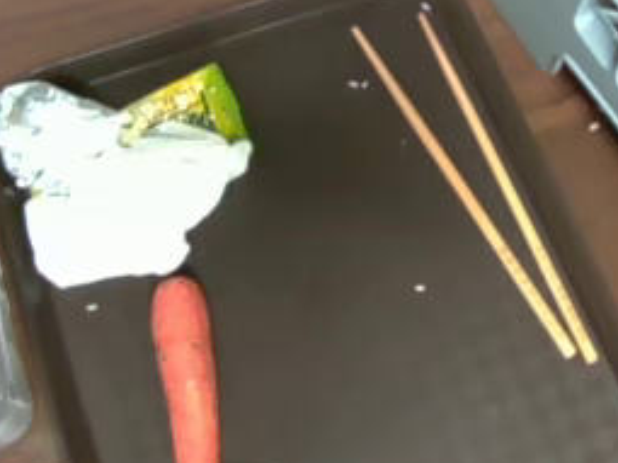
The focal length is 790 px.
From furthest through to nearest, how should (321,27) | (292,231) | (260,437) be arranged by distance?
(321,27)
(292,231)
(260,437)

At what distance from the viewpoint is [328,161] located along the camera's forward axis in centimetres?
46.9

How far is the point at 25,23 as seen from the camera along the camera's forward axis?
1.693 ft

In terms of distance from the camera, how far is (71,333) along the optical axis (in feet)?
1.469

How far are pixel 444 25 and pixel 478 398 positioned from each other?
0.233 meters

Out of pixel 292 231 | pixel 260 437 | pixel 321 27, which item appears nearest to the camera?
pixel 260 437

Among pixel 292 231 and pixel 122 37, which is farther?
pixel 122 37

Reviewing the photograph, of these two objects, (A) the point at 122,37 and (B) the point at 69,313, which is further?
(A) the point at 122,37

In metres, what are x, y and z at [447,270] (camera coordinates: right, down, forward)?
(0.079, 0.022, 0.443)

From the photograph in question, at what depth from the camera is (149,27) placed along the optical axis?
509 millimetres

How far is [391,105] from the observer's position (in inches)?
18.79

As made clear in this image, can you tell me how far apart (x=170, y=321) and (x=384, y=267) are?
0.118 metres

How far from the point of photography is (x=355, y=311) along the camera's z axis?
1.442ft

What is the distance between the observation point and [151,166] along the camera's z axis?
1.498 ft

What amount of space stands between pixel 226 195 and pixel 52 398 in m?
0.142

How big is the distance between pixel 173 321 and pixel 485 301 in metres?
0.169

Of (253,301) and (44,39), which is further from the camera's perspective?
(44,39)

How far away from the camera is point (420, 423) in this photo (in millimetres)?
417

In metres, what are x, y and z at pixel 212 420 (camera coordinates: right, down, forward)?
(-0.048, 0.096, 0.411)

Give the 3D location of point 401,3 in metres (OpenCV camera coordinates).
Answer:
(0.059, -0.145, 0.499)

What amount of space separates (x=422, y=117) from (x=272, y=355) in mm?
167

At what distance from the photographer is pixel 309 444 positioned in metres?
0.419
